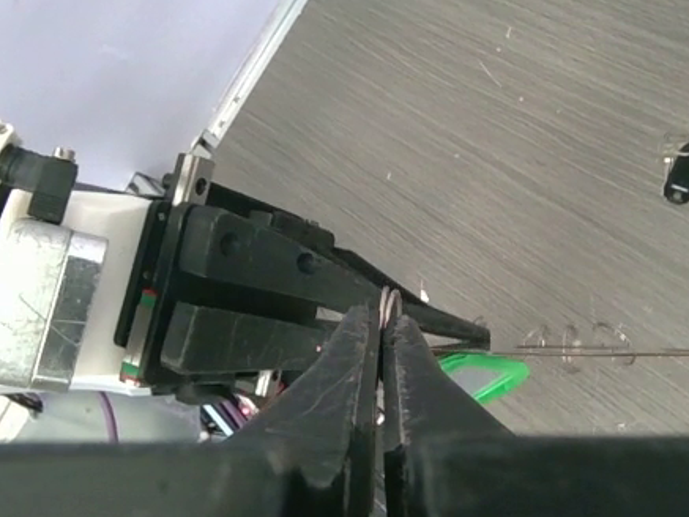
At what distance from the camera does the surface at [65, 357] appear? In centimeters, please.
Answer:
19
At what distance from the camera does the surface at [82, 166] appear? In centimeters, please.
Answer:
79
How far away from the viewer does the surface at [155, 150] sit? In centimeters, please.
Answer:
84
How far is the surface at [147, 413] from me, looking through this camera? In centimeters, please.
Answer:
75
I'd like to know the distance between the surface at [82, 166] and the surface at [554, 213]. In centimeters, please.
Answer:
53
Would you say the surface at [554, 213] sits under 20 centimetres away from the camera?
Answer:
No
